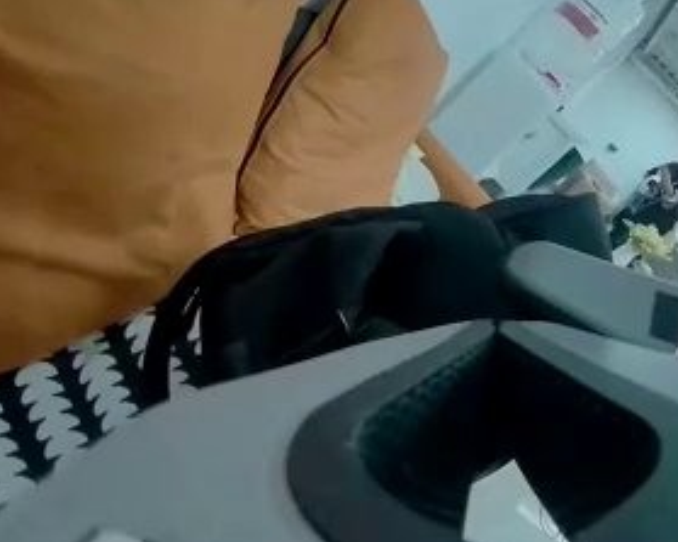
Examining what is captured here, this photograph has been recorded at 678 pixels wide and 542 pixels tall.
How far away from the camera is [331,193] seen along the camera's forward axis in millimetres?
643

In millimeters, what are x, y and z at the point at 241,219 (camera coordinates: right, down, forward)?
(-148, -72, 591)

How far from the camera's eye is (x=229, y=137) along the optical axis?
1.429 feet

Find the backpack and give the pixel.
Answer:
(377,271)

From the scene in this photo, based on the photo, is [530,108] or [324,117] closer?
[324,117]

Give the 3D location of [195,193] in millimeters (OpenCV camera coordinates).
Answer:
(-168, -81, 444)

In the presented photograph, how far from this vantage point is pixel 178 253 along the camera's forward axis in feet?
1.55

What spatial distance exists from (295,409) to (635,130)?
5.60m

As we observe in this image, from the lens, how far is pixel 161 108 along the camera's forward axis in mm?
322

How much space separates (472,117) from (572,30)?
1.629 feet

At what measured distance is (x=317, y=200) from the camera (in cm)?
63.1

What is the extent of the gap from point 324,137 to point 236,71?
228 mm

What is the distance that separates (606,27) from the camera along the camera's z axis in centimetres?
81.3

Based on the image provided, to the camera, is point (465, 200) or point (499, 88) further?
point (499, 88)

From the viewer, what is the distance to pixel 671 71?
3.02 m

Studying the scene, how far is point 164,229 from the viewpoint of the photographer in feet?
1.42

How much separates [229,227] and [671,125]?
5531mm

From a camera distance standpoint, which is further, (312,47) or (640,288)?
(312,47)
